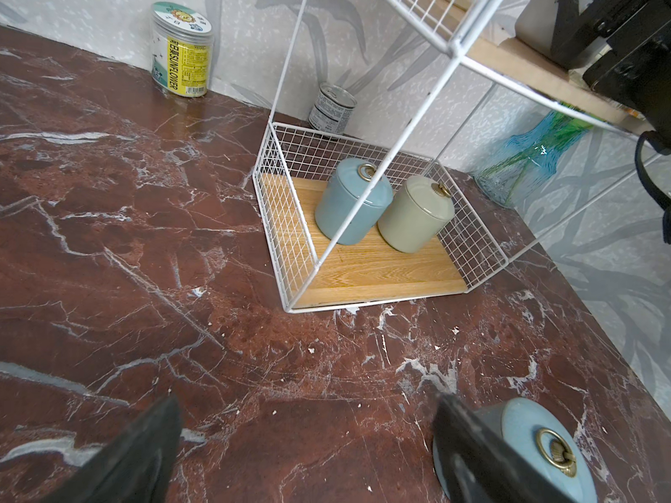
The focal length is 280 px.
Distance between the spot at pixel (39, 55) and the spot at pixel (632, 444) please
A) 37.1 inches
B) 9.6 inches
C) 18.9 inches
A)
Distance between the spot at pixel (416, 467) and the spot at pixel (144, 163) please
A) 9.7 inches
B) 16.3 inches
B)
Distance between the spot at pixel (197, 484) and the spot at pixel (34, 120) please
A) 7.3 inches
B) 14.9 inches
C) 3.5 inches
B)
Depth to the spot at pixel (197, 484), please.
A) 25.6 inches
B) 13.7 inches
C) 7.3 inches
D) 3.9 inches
C)
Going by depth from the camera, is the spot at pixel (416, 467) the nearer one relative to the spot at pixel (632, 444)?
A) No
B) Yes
B)
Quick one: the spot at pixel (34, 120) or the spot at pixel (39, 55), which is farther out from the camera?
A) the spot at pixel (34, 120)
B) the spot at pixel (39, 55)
B)
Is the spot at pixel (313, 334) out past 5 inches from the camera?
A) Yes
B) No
A)
